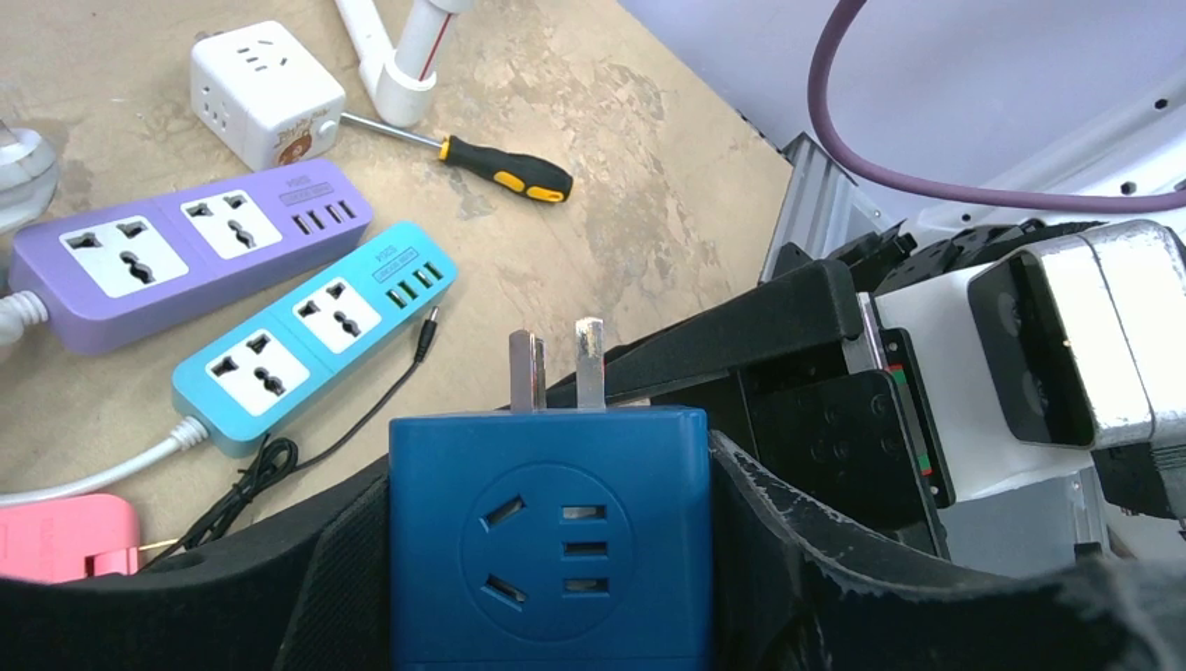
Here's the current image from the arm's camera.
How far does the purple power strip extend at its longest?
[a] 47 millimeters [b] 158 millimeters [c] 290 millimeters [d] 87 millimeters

b

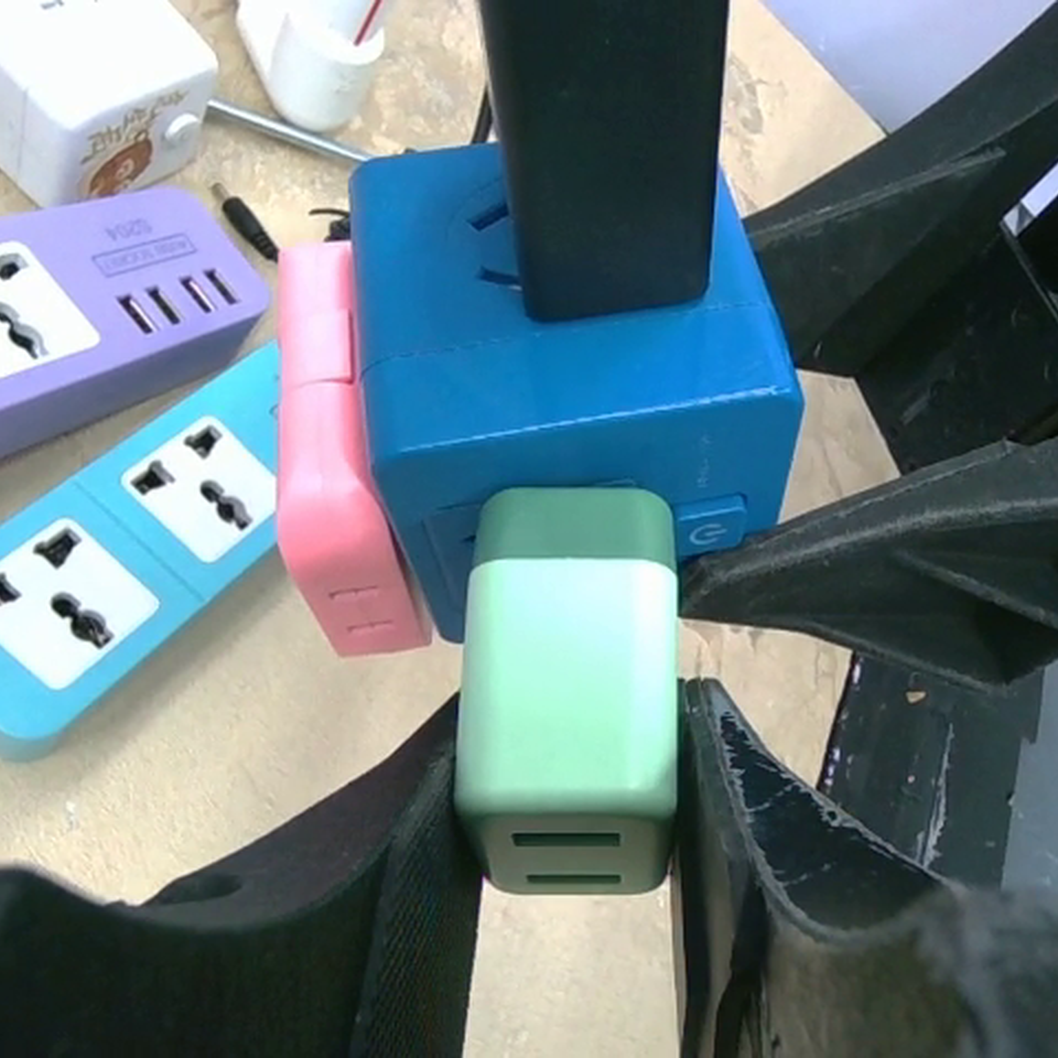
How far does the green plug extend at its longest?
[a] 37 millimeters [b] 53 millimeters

b

